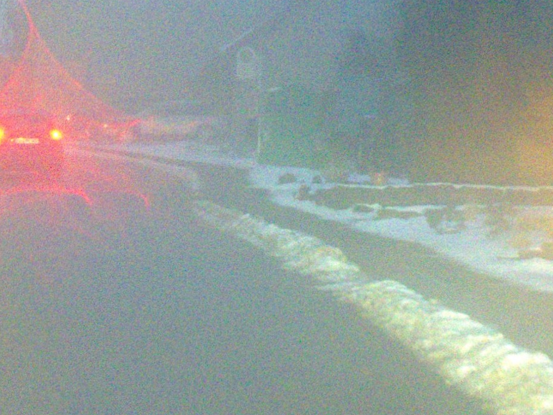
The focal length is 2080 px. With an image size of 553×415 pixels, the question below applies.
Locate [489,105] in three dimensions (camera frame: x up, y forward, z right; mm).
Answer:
(1919, 39303, 4039)

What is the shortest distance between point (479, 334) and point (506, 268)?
24.3 ft

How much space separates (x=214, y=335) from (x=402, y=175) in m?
16.6

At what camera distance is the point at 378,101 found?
5296 centimetres

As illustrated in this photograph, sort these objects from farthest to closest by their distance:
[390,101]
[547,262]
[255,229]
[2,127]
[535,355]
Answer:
[390,101], [2,127], [255,229], [547,262], [535,355]

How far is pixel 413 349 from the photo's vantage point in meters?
14.3

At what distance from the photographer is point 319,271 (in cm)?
2108

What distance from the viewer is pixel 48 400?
1151cm

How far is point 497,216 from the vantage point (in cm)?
2794

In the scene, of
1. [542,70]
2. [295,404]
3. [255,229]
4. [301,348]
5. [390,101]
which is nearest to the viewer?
[295,404]

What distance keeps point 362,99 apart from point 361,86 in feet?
1.10

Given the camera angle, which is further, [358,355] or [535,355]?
[358,355]

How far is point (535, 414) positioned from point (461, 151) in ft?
94.4

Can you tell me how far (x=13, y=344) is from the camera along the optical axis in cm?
1438

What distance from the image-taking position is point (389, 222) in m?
28.7

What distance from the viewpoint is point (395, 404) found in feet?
38.1

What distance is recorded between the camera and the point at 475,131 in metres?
39.4

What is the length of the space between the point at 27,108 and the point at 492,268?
2323 centimetres

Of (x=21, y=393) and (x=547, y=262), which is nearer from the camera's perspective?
(x=21, y=393)

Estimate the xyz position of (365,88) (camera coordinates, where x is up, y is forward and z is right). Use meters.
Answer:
(3.02, 52.91, 2.28)

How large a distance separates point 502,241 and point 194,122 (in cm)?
4716

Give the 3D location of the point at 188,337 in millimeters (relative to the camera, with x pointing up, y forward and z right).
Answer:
(-920, 14830, -625)

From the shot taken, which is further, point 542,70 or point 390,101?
point 390,101
